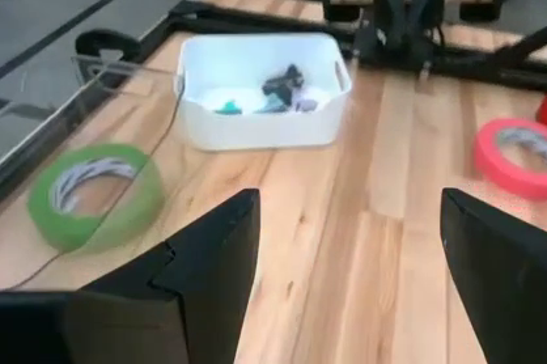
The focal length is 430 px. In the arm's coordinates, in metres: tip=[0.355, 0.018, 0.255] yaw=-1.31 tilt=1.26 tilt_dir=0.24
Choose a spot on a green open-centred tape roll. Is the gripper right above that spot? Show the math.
Green open-centred tape roll: pixel (68, 231)
Spot straight below the gripper: below the picture
Error right in the picture: about -0.214 m
Error up in the picture: about 0.168 m
Picture right, in the arm's axes = (cos(yaw), sin(yaw)) = (cos(-1.31), sin(-1.31)) = (0.258, -0.966)
Picture up, in the arm's axes = (-sin(yaw), cos(yaw)) = (0.966, 0.258)
Move = error right * picture right + error up * picture up = -0.214 * (0.258, -0.966) + 0.168 * (0.966, 0.258) = (0.107, 0.250) m
Target = tip + move = (0.355, 0.018) + (0.107, 0.250) = (0.462, 0.268) m
Length of the move = sqrt(0.107^2 + 0.250^2) = 0.272 m
Lined up (within 0.02 m)? 0.272 >= 0.02, so no
